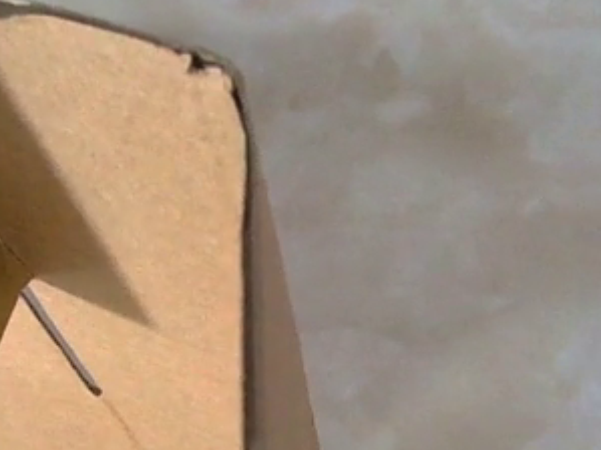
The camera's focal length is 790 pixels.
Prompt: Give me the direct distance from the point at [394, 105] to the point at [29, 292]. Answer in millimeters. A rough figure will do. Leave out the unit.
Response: 167

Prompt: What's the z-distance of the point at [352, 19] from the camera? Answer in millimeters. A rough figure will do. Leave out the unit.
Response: 289

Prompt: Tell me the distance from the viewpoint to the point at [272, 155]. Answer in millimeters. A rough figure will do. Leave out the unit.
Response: 261

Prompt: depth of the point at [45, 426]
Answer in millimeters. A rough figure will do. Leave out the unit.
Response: 172

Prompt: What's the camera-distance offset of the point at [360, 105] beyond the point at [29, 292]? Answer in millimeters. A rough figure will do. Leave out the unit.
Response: 142

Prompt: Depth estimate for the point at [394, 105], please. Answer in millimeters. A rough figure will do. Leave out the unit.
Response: 267

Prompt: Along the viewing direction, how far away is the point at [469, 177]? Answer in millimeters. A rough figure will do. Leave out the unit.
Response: 249

